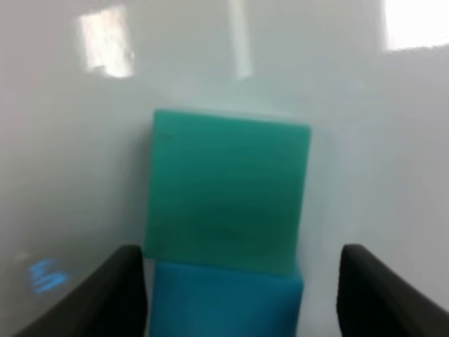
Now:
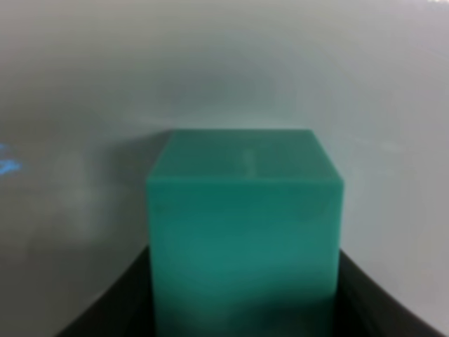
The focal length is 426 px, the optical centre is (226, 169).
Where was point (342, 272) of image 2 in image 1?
on the gripper
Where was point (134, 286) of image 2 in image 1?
on the gripper
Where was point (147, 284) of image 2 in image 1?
on the gripper
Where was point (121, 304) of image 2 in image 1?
on the gripper
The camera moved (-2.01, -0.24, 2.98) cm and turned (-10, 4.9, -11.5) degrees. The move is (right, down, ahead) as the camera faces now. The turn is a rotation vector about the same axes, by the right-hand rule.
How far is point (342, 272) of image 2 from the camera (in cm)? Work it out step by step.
Same point in image 1: it moves with the camera, so can't triangulate
Estimated depth ~ 9.9 cm
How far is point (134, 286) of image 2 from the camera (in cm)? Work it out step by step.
Same point in image 1: it moves with the camera, so can't triangulate
Estimated depth ~ 9.4 cm
